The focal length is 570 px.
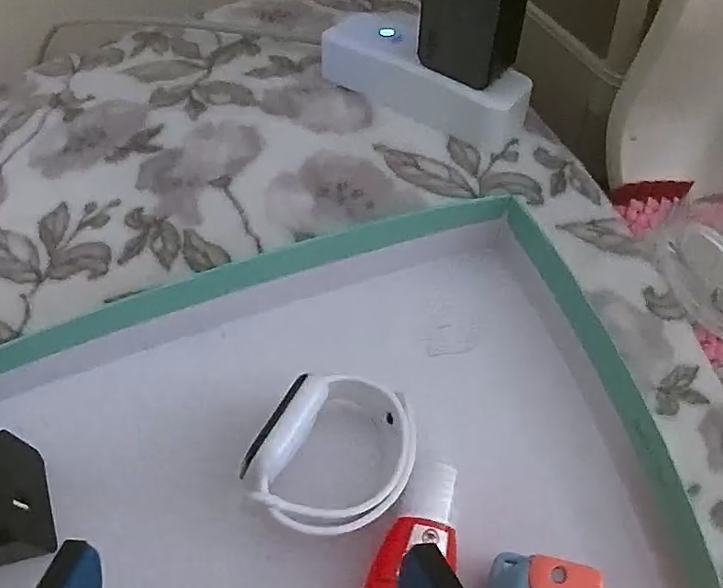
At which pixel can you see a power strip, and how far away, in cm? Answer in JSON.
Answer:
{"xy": [458, 109], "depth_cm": 28.2}

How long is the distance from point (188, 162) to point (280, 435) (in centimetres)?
17.7

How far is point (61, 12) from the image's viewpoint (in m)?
0.363

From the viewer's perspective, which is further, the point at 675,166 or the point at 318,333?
the point at 675,166

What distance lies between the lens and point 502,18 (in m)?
0.240

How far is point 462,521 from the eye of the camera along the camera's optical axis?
18.0 cm

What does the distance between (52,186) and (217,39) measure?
0.160 meters

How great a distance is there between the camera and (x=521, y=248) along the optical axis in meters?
0.229

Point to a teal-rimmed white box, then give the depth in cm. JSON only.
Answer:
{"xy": [197, 292], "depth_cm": 20.3}

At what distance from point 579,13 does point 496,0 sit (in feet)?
0.531

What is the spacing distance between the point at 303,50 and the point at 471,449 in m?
0.271

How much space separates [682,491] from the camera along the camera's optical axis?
0.160 meters

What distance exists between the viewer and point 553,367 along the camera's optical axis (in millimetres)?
215

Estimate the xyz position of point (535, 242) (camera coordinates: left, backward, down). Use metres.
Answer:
(-0.071, -0.221, -0.022)

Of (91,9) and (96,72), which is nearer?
(96,72)

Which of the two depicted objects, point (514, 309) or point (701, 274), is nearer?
point (514, 309)

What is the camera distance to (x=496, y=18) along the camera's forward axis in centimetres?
23.7

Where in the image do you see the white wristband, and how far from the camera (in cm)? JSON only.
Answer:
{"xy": [331, 456], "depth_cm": 19.1}

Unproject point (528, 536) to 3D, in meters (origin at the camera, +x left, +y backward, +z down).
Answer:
(-0.061, -0.177, 0.080)

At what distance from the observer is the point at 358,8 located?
379 millimetres
